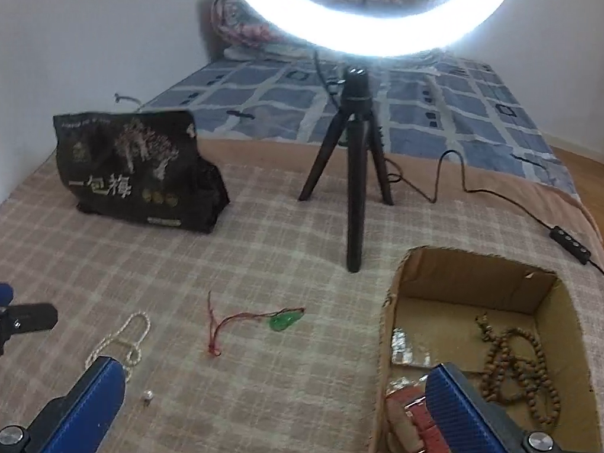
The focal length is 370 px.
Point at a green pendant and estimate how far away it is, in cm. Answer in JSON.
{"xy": [280, 322], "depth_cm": 33.4}
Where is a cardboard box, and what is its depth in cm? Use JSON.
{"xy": [438, 295], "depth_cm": 32.5}
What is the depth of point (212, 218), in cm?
43.8
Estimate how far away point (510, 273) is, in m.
0.29
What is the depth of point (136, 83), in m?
0.82
